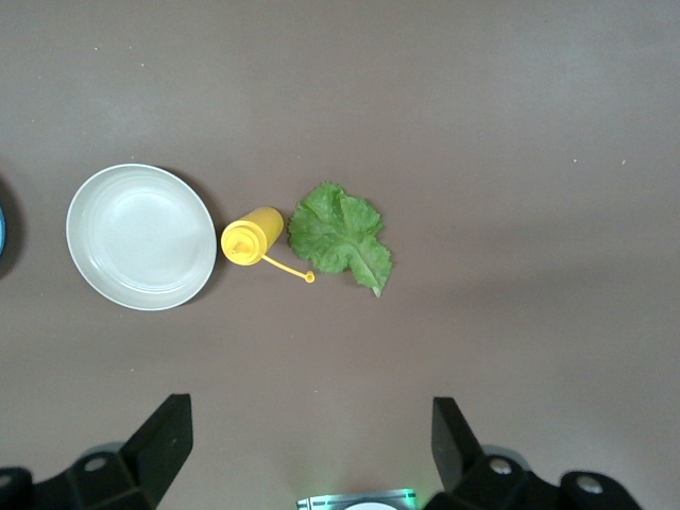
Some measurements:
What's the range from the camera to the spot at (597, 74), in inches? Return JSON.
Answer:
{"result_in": 20.0}
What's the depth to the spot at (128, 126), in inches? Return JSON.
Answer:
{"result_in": 20.7}
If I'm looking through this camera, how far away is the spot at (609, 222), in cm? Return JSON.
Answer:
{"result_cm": 55.6}
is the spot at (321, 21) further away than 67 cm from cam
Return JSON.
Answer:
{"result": false}
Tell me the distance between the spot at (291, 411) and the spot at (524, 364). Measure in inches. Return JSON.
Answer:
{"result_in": 14.1}
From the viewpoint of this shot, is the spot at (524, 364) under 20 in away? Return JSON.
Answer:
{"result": false}
